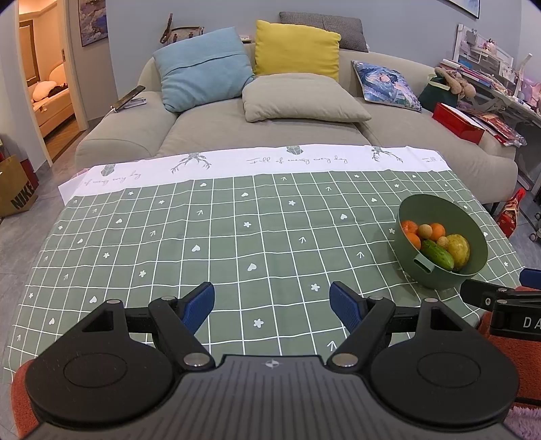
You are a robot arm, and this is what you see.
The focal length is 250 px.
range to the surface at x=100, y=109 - 207.5 cm
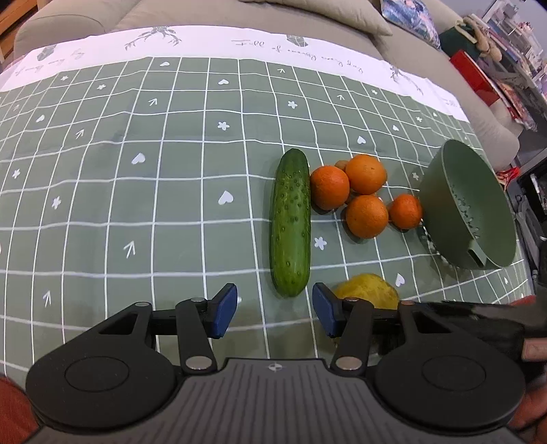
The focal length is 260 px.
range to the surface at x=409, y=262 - 27.6 cm
